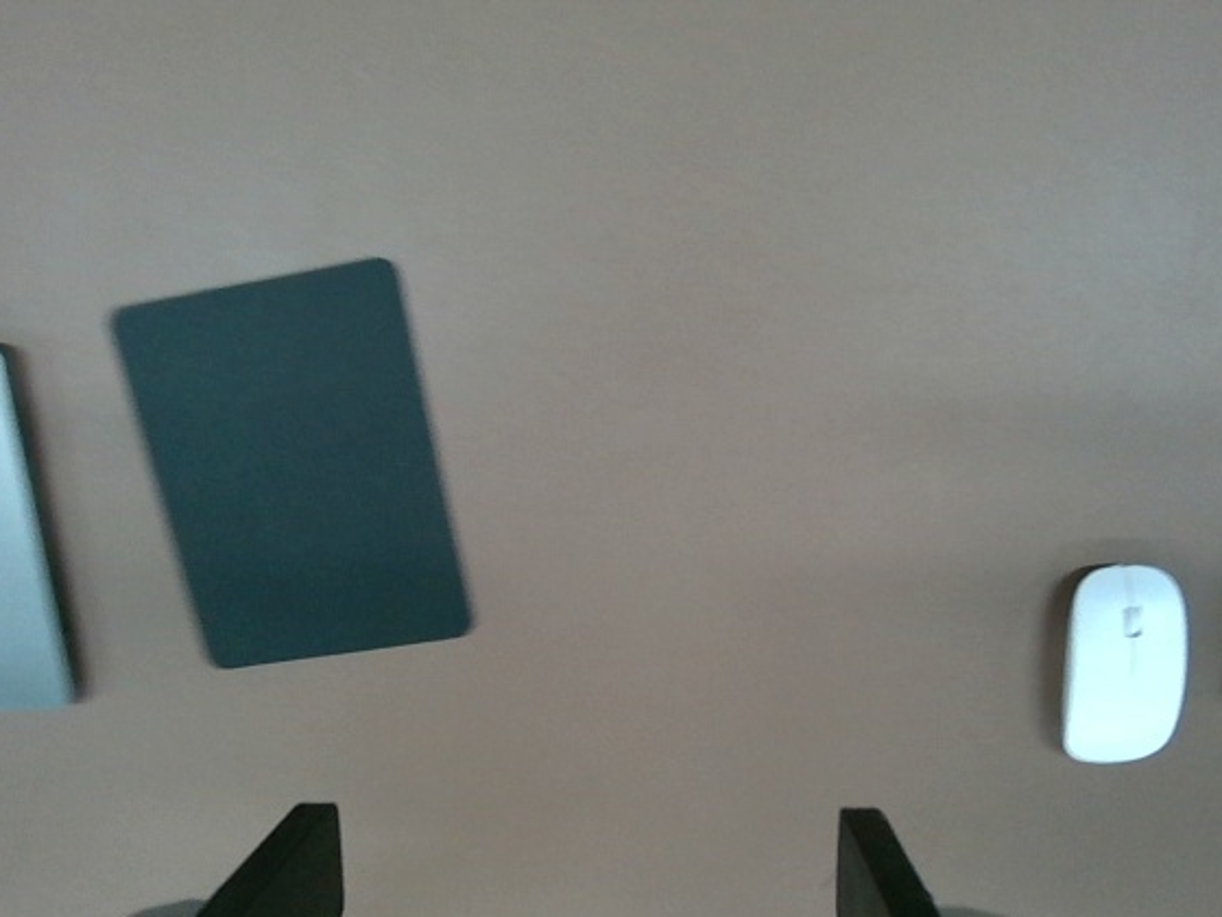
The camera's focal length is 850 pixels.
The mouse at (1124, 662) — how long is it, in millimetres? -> 109
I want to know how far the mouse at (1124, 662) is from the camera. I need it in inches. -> 17.2
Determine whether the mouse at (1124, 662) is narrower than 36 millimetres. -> no
